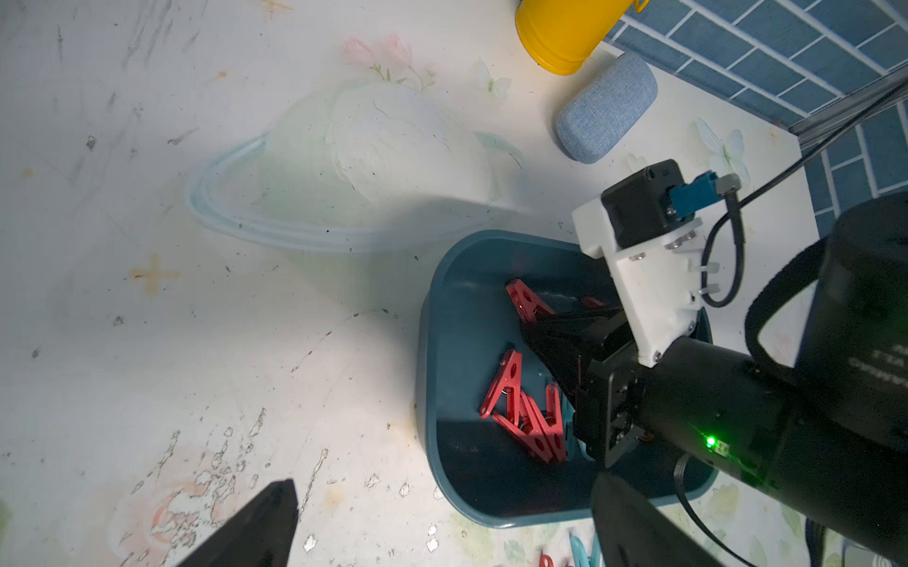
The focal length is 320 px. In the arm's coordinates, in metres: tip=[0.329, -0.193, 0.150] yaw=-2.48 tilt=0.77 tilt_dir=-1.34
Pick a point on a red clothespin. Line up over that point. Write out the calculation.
Red clothespin: at (531, 305)
Spot straight below the gripper: (369, 421)
Error right in the picture ≈ 0.127 m
Error up in the picture ≈ 0.084 m
Picture right, in the arm's axes = (cos(yaw), sin(yaw)) = (cos(-2.48), sin(-2.48)) = (-0.789, -0.614)
Picture up, in the arm's axes = (-sin(yaw), cos(yaw)) = (0.614, -0.789)
Move = error right × picture right + error up × picture up = 0.127 × (-0.789, -0.614) + 0.084 × (0.614, -0.789) = (-0.049, -0.144) m
Goal = tip + move = (0.329, -0.193) + (-0.049, -0.144) = (0.280, -0.337) m
Length of the move = √((-0.049)² + (-0.144)²) = 0.152 m
Lined up already (within 0.02 m)? 0.152 ≥ 0.02, so no
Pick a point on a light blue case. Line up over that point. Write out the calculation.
Light blue case: at (606, 109)
Spot straight below the gripper: (369, 421)
Error right in the picture ≈ 0.211 m
Error up in the picture ≈ 0.271 m
Picture right, in the arm's axes = (cos(yaw), sin(yaw)) = (cos(-2.48), sin(-2.48)) = (-0.789, -0.614)
Picture up, in the arm's axes = (-sin(yaw), cos(yaw)) = (0.614, -0.789)
Move = error right × picture right + error up × picture up = 0.211 × (-0.789, -0.614) + 0.271 × (0.614, -0.789) = (0.000, -0.343) m
Goal = tip + move = (0.329, -0.193) + (0.000, -0.343) = (0.329, -0.536) m
Length of the move = √(0.000² + (-0.343)²) = 0.343 m
Lined up already (within 0.02 m)? 0.343 ≥ 0.02, so no
